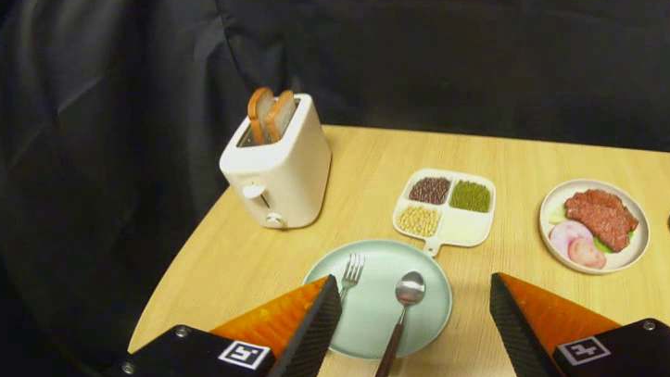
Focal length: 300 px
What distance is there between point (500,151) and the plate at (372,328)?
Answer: Roughly 48.1 cm.
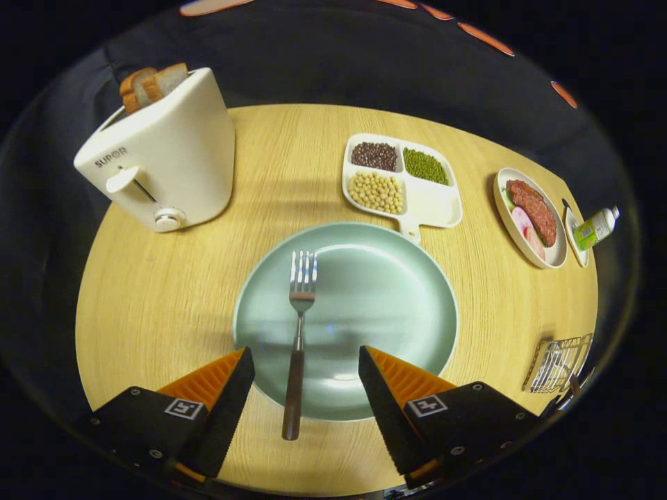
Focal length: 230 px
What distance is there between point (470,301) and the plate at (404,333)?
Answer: Roughly 10.0 cm.
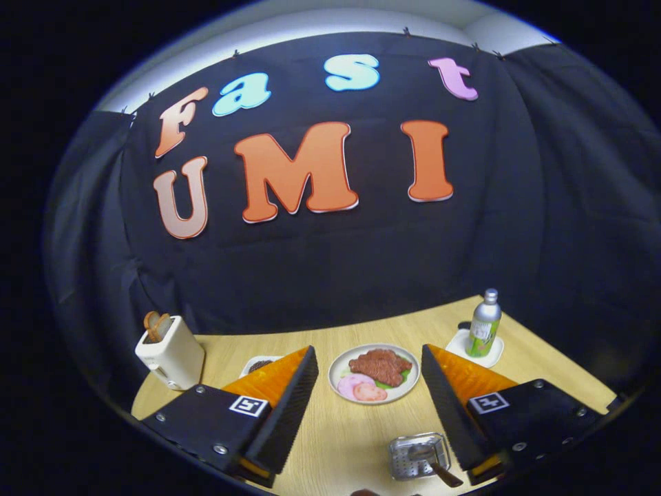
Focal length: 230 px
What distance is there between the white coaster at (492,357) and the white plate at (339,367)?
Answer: Roughly 36.1 cm.
